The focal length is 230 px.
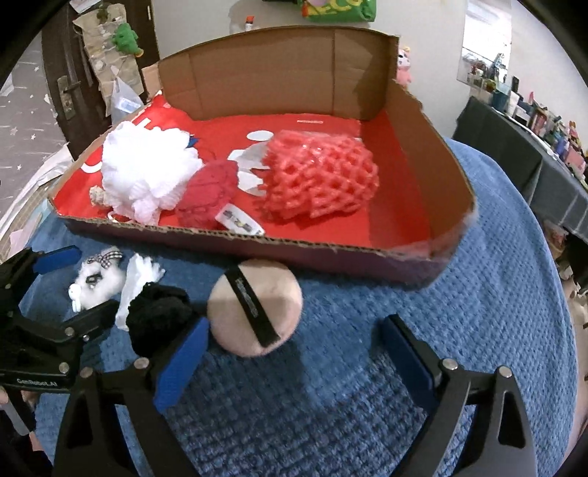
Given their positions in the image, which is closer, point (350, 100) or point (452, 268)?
point (452, 268)

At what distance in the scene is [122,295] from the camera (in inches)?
4.50

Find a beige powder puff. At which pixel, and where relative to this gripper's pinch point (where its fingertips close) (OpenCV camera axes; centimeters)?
[255, 312], offset (-2.0, -0.8, -2.3)

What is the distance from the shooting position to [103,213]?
6.73 inches

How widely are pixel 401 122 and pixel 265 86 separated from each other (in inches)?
7.91

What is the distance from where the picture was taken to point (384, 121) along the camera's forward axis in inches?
8.67

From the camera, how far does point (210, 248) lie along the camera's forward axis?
0.394 feet

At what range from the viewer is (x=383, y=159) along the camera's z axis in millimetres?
183

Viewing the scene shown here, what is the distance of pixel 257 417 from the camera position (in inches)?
3.40

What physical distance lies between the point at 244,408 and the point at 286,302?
0.06m

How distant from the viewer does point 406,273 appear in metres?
0.10

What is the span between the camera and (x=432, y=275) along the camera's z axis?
3.85 inches

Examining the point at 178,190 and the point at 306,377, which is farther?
the point at 178,190

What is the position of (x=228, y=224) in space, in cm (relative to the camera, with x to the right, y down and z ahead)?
(-3.8, -1.7, 12.5)

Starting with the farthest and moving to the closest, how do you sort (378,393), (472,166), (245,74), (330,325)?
(245,74), (472,166), (330,325), (378,393)

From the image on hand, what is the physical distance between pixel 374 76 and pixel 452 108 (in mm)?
1065

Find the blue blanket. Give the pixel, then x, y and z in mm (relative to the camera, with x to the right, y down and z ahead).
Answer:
[441, 330], at (85, 44, 105)

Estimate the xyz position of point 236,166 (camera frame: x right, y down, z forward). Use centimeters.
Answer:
(-4.6, -7.0, 16.5)

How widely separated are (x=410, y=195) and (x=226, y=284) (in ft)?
0.43
